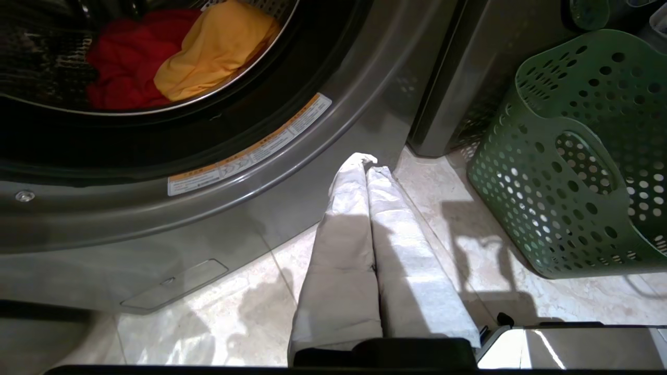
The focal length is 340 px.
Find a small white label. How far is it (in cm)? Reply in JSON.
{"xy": [184, 183], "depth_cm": 41.9}
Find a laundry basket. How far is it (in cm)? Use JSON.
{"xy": [566, 171], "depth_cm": 50.9}
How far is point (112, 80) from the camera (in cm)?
46.9
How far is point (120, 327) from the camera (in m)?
0.660
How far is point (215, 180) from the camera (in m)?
0.441
